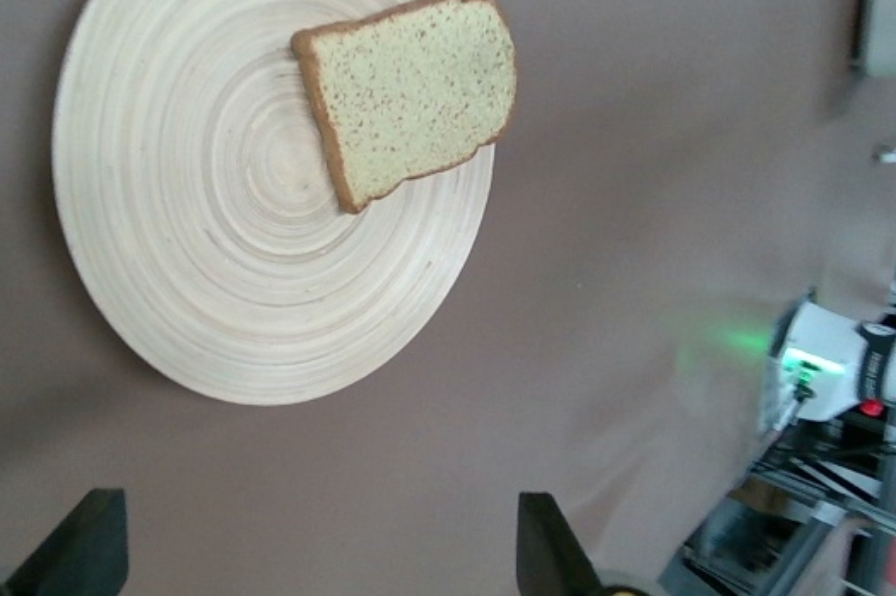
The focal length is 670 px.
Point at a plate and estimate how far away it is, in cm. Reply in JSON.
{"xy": [218, 255], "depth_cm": 38.3}
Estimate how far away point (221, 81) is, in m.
0.36
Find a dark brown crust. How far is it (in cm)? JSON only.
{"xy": [301, 41], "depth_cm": 37.6}
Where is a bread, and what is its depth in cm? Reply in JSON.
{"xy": [407, 84], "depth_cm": 40.9}
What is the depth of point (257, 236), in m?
0.40
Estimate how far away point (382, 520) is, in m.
0.54
